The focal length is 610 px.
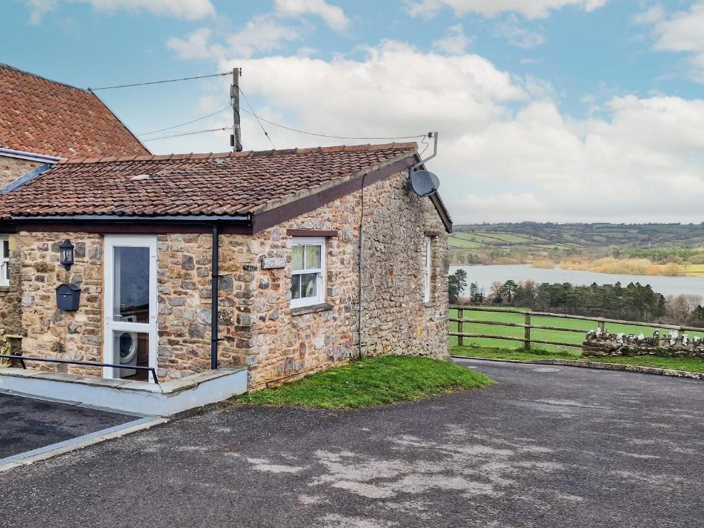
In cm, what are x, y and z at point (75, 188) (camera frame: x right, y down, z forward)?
(-484, -132, 1075)

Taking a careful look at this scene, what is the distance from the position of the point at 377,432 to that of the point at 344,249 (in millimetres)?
4017

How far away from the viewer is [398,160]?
38.4 feet

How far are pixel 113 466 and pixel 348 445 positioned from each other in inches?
87.8

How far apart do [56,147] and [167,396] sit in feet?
34.9

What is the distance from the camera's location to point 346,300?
10302 millimetres

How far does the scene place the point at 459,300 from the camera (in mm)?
27938

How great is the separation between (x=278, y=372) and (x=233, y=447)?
254 centimetres

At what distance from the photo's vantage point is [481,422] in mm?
7581

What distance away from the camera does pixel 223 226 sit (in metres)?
8.02

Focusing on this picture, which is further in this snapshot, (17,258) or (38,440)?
(17,258)

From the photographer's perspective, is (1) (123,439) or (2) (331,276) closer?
(1) (123,439)

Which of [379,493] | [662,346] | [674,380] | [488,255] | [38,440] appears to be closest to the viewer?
[379,493]

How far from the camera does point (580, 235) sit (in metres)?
52.0

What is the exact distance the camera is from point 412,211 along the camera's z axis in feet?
42.1

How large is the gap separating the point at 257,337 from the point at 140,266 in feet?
7.12

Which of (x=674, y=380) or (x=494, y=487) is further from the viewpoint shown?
(x=674, y=380)

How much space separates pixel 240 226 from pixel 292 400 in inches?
91.6

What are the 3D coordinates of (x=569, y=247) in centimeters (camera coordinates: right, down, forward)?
(1667, -127, 4688)

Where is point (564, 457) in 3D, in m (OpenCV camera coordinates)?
(2.15, 1.96, 6.19)

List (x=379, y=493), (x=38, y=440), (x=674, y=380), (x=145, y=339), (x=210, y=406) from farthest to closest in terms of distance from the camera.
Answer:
(x=674, y=380) > (x=145, y=339) > (x=210, y=406) > (x=38, y=440) > (x=379, y=493)

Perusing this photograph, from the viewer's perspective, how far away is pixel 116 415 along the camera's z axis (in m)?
7.09

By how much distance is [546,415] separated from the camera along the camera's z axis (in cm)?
830
